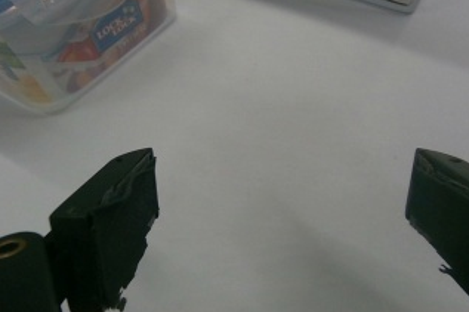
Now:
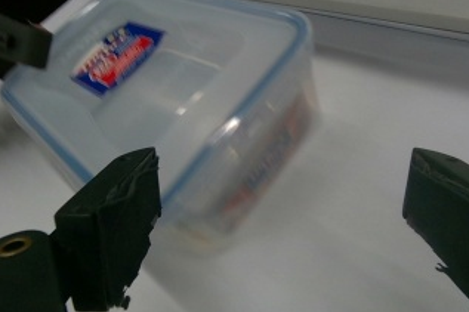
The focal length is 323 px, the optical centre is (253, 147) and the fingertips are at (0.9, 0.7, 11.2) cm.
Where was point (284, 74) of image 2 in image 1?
out of view
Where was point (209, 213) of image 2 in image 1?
[48, 60]
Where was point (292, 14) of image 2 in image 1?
out of view
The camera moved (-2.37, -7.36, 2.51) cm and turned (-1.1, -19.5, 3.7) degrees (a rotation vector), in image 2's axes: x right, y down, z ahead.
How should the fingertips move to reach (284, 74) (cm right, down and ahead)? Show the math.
Same point in image 1: out of view, so can't triangulate
Depth by eye ≈ 13.9 cm
Right of the camera = (x - centre x) · depth / focal length = (284 - 253) · 13.9 / 323 = 1.3 cm
Down from the camera = (y - centre y) · depth / focal length = (74 - 147) · 13.9 / 323 = -3.1 cm
From the fingertips = (right, down, depth) - fingertips = (1.3, -3.1, 13.9) - (0.9, 0.7, 11.2) = (0.4, -3.8, 2.7) cm
Between the fingers? no
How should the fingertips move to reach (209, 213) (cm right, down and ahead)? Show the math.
Same point in image 1: (48, 60)
Lens distortion: small
Corrected for the turn = (48, 60) rotated by (1.1, 19.5, -3.7) degrees = (174, 74)
Parallax in y = 74 - 213 = -139 px
Pixels from centre = 74 - 147 = -73 px
Depth = (focal length · move down - pixels from centre · move ahead) / parallax = (323 · (-7.36) - (-73) · 2.51) / (-139) = (-2377.28 - (-183.23)) / (-139) = -2194.05 / (-139) = 15.8 cm
Right of the camera = (x - centre x) · depth / focal length = (209 - 253) · 15.8 / 323 = -2.2 cm
Down from the camera = (y - centre y) · depth / focal length = (213 - 147) · 15.8 / 323 = 3.2 cm
From the fingertips = (right, down, depth) - fingertips = (-2.2, 3.2, 15.8) - (0.9, 0.7, 11.2) = (-3.1, 2.5, 4.6) cm
Between the fingers? no
